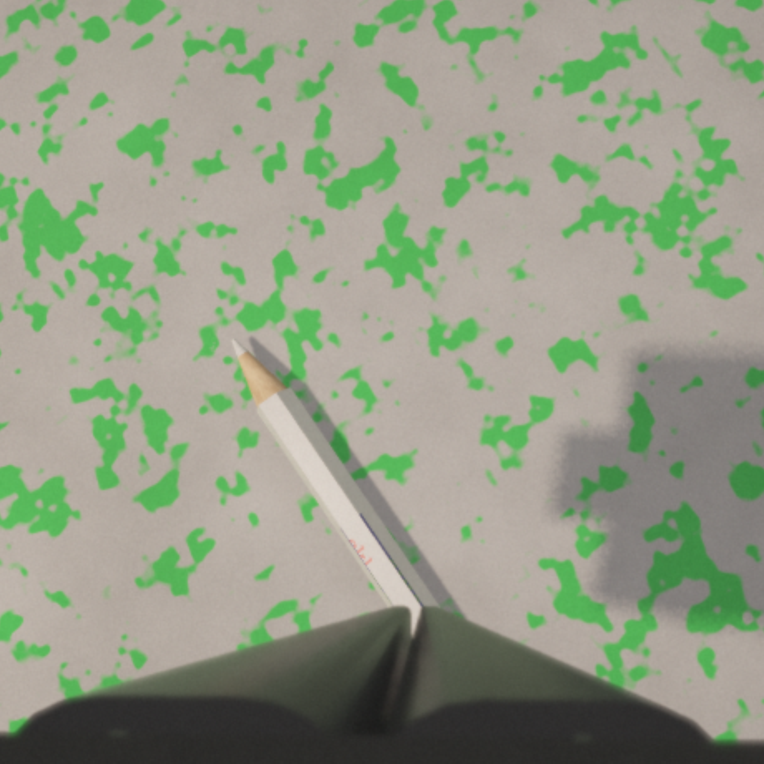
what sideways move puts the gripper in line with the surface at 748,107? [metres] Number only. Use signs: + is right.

+0.077

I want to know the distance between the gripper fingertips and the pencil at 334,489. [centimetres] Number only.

8.4

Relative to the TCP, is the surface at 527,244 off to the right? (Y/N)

Y

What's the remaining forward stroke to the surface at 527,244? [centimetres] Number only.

10.2

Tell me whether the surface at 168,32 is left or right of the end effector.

left

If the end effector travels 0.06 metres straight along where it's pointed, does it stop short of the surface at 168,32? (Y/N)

Y

